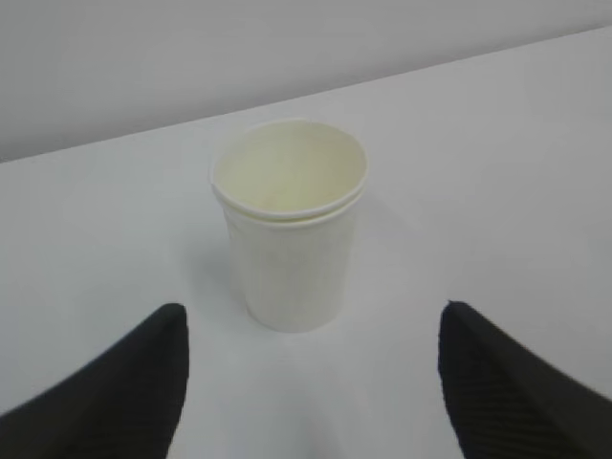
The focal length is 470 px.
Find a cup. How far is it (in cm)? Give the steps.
Pixel: (288, 181)
Edges: (260, 321), (299, 119)
Size in the image = √((299 − 260)² + (321 − 119)²) = 206 px
Real size ≈ 10.4 cm
Depth = focal length × real size / size in the image = 470 × 10.4 / 206 = 23.7 cm
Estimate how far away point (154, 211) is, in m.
0.316
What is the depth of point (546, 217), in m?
0.314
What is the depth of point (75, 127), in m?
0.396
